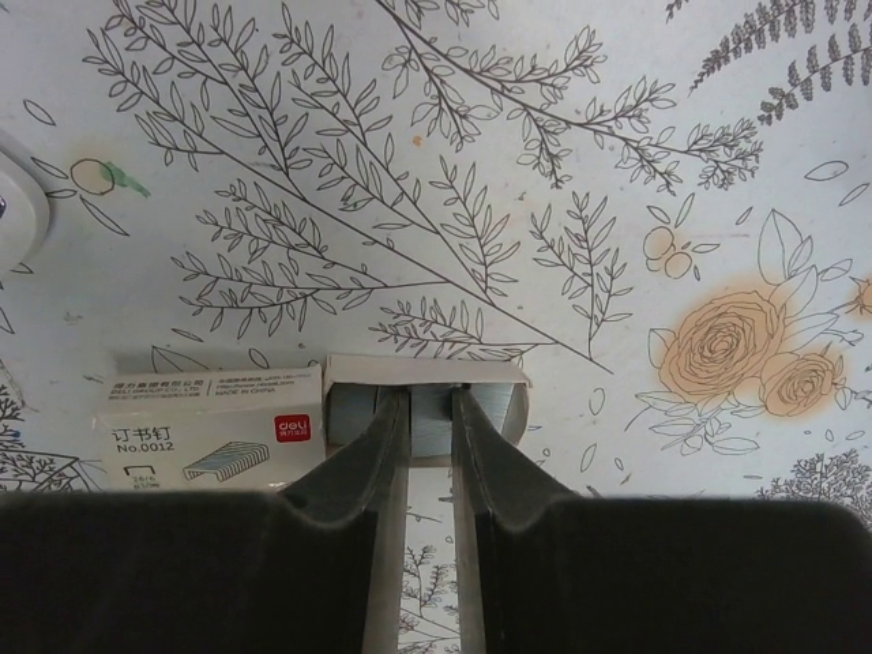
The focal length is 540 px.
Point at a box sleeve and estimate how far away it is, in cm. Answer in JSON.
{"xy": [211, 425], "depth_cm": 13.3}
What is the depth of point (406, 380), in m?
0.15
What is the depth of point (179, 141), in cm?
11.5
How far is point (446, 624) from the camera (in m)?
0.22
